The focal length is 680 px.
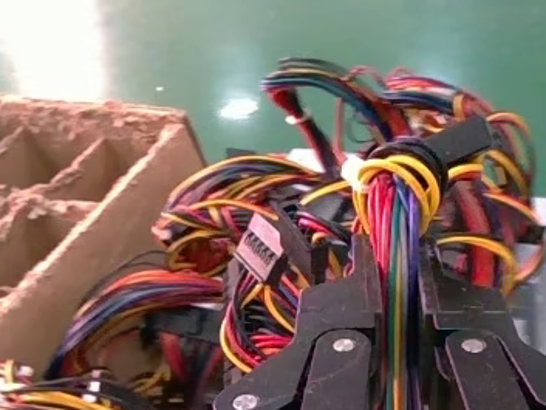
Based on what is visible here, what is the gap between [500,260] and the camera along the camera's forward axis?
0.319m

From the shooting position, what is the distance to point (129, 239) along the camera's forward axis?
48.9 centimetres

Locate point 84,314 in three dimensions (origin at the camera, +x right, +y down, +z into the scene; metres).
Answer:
(-0.108, 0.064, 0.400)

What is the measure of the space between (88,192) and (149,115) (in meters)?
0.082

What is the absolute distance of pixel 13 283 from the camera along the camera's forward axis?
0.523 meters

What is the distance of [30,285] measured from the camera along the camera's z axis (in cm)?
42.6

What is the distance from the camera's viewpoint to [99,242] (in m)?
0.467

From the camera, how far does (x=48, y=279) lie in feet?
1.425

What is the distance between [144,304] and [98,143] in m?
0.228

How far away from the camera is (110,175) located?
595mm

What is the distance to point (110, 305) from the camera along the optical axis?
0.396 m

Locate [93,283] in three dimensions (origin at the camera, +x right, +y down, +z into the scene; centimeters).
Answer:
(-11.7, 5.3, 46.1)

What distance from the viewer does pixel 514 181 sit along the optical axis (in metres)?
0.378

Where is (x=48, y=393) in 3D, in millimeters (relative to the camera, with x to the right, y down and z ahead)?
(-88, 75, 274)
